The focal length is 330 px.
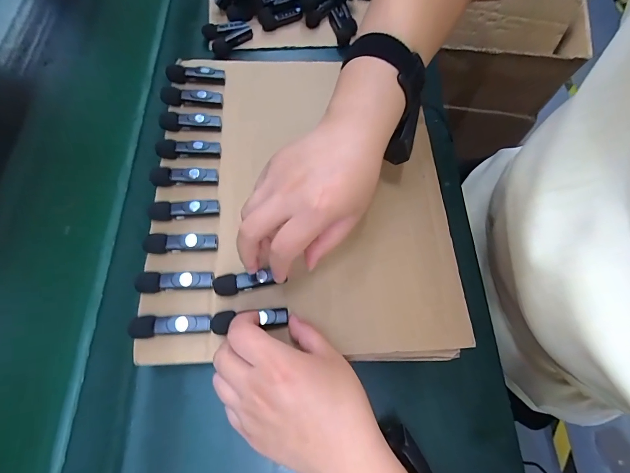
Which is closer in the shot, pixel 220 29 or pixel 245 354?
pixel 245 354

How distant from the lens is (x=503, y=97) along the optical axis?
71.0 centimetres

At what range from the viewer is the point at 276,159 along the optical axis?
25.4 cm

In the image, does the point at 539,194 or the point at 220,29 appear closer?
the point at 539,194

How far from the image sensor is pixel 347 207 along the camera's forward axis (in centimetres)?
24.4

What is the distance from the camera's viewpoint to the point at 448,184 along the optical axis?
41.2 cm

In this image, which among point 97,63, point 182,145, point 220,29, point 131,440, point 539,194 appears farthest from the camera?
point 97,63

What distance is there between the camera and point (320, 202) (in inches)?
9.02

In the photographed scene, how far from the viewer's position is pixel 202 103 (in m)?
0.372

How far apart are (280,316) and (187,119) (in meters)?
0.233

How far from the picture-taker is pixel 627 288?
0.661 feet

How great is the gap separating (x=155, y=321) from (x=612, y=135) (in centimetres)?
35.7

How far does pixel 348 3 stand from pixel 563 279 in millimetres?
505

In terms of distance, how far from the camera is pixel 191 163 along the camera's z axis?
353mm

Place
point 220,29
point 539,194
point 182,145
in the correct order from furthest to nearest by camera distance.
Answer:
point 220,29 > point 182,145 > point 539,194

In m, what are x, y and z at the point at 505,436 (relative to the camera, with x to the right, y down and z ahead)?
(0.180, 0.189, 0.313)

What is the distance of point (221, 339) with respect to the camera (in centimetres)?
28.1

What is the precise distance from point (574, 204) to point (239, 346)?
0.255 metres

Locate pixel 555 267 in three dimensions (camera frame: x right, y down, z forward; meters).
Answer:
(0.177, 0.023, 0.243)

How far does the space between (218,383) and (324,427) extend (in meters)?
0.086

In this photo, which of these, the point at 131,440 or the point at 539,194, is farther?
the point at 131,440

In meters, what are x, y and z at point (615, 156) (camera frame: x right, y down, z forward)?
(0.191, -0.051, 0.210)

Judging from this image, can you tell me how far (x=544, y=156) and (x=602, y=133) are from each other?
0.038 m
